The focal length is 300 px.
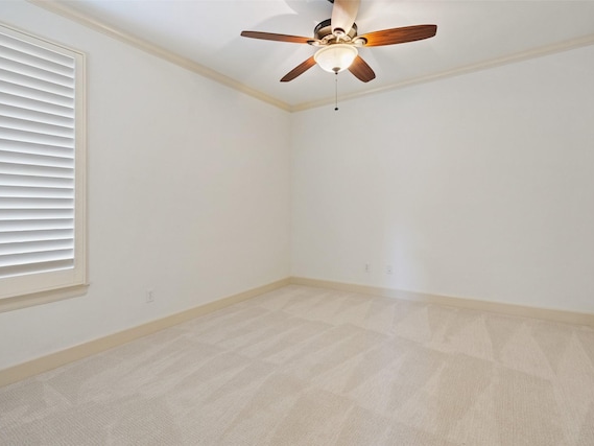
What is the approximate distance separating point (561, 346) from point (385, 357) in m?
1.45

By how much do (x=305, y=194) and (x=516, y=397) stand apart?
3274mm

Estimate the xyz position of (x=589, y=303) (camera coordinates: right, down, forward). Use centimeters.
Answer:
(272, 75, 273)

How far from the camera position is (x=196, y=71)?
314 centimetres

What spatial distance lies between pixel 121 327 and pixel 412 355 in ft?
7.83

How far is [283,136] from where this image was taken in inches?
173

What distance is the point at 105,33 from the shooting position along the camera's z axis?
2477 mm

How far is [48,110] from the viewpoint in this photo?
2176 mm

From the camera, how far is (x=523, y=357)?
2.22m

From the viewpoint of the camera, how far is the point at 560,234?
111 inches

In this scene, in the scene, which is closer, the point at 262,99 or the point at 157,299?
the point at 157,299

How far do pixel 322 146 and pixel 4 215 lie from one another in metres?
3.35

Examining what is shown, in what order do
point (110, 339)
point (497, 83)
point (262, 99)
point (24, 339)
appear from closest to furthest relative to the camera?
point (24, 339)
point (110, 339)
point (497, 83)
point (262, 99)

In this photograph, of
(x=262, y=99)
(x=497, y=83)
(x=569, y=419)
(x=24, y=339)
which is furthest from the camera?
(x=262, y=99)

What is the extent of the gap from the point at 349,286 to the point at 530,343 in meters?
2.04

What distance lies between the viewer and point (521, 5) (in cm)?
221

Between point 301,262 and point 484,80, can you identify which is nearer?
point 484,80

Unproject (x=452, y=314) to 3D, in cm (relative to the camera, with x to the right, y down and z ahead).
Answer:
(163, 96, 312)

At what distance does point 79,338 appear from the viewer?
2371 millimetres

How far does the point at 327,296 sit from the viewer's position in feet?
12.8

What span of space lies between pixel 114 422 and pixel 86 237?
1.36m

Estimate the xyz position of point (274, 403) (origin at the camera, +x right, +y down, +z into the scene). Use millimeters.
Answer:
(-130, 1044, 1762)

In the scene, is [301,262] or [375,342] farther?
[301,262]
